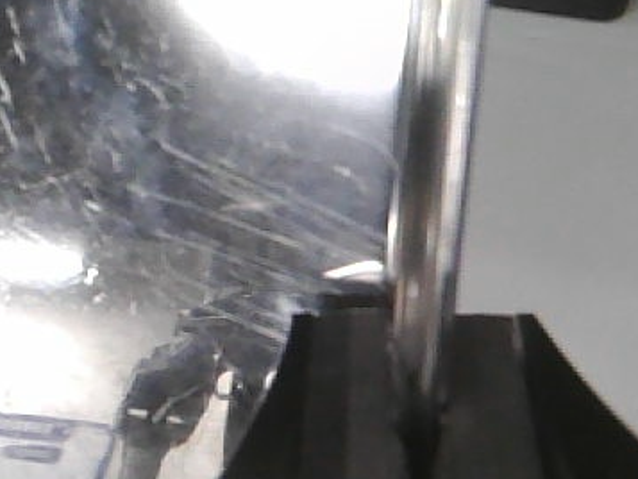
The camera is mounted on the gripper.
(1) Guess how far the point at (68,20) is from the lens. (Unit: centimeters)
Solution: It's roughly 17.5 cm from the lens.
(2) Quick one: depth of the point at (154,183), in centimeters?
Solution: That's 17.6 cm.
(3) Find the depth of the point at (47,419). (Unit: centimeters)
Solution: 18.6 cm or so.
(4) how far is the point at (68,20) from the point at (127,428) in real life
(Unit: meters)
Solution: The distance is about 0.082 m.
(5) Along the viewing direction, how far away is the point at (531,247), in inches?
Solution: The camera is 55.8 in from the point at (531,247).
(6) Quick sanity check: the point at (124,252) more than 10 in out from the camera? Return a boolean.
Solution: false
